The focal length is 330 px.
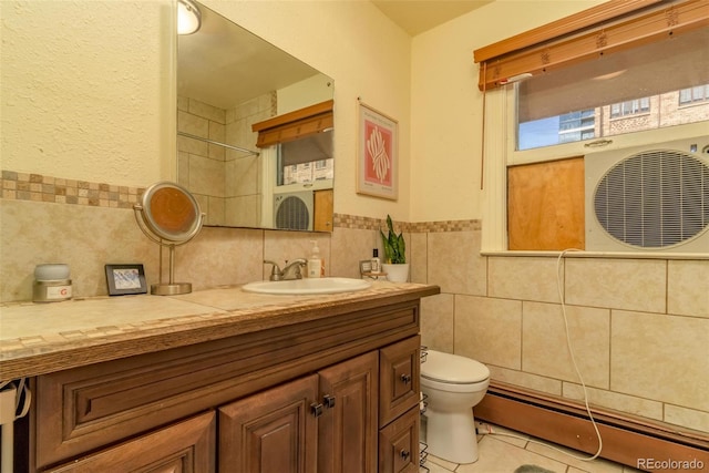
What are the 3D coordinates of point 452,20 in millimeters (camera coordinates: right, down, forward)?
(634, -1397, 2150)

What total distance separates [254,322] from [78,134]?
0.77 m

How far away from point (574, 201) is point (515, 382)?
41.3 inches

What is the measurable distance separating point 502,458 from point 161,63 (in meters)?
2.20

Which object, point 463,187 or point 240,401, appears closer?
point 240,401

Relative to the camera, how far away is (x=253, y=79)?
1.39 m

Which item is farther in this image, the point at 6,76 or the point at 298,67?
the point at 298,67

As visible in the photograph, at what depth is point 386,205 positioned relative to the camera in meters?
2.12

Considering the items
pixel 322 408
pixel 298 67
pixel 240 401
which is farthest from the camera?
pixel 298 67

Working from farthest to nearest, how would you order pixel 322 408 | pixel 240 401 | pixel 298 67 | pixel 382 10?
pixel 382 10
pixel 298 67
pixel 322 408
pixel 240 401

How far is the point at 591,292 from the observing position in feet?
5.49

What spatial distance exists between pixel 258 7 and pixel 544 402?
233cm

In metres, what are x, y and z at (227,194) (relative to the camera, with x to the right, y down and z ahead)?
(-0.49, -0.16, 1.29)

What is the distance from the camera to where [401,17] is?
2.13 meters

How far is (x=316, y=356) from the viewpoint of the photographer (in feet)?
3.01

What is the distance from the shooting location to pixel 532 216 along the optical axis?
1903 mm

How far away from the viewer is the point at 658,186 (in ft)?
5.06

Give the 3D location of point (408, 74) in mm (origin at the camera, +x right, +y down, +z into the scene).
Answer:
(375, -1130, 2322)

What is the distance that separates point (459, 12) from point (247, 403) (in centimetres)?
240

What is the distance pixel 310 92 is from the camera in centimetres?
163

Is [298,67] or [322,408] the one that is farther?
[298,67]

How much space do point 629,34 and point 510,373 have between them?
5.92 ft

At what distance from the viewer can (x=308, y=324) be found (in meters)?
0.89
